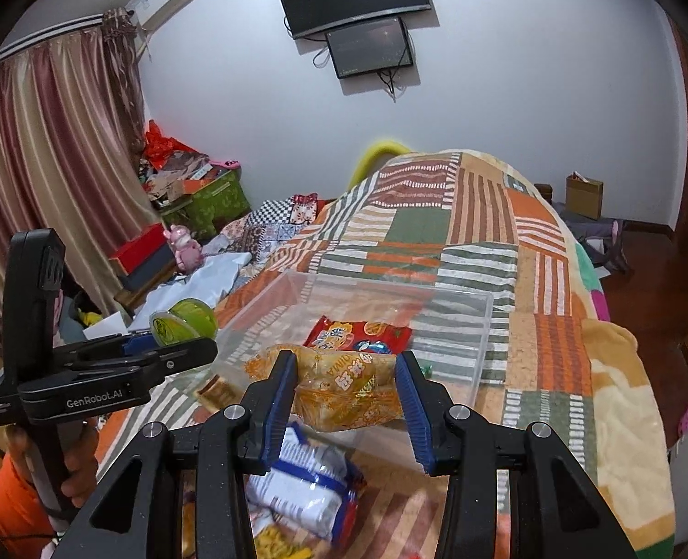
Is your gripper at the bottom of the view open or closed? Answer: Partly open
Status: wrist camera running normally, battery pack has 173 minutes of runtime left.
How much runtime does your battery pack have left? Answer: My battery pack has 173 minutes of runtime left.
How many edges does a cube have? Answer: A cube has 12 edges.
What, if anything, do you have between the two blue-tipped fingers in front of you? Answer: I have a shiny orange-gold packet between my fingers.
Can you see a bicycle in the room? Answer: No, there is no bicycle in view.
Depth reading at the red snack packet at (357, 337)? Answer: 30.0 cm.
